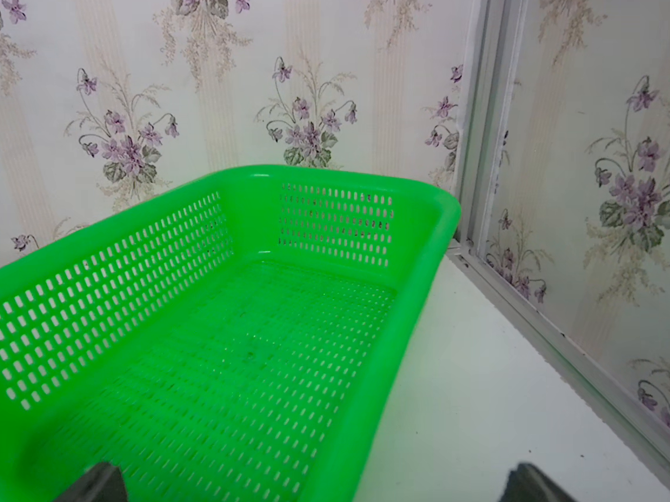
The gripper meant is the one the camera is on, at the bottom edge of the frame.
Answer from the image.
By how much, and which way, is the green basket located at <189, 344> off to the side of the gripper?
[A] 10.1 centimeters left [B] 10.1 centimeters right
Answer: [A]
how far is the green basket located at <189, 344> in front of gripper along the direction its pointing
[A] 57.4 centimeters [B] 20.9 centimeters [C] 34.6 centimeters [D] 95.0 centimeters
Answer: [B]
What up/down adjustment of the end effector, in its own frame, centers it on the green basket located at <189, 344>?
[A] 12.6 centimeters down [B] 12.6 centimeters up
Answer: [A]
